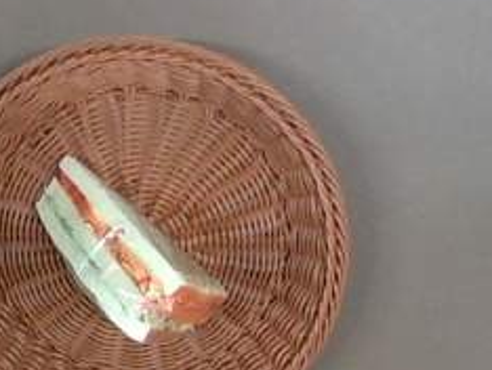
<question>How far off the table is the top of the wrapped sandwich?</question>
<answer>123 mm</answer>
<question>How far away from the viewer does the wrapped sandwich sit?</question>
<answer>502 mm</answer>
